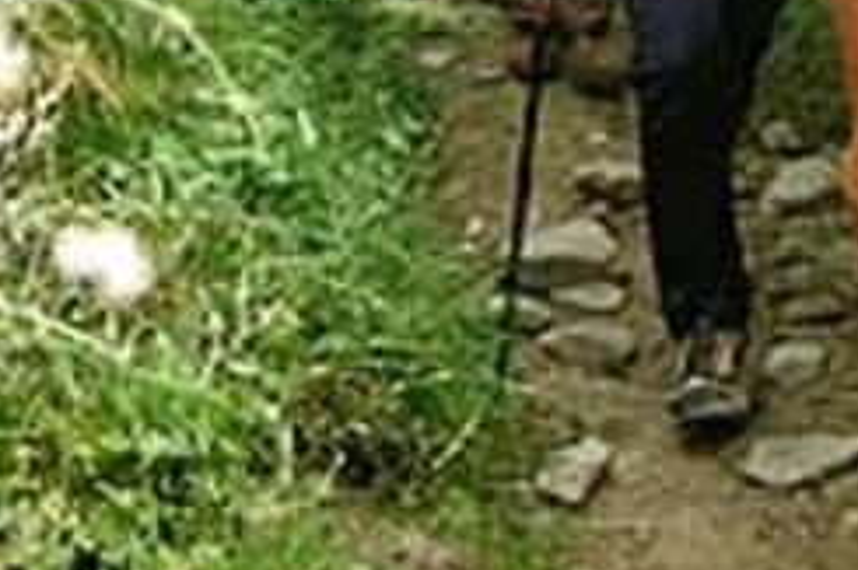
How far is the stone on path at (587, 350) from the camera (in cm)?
578.9
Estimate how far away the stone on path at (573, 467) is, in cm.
515.2
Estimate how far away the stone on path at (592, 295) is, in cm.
603.9
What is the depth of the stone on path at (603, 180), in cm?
655.5
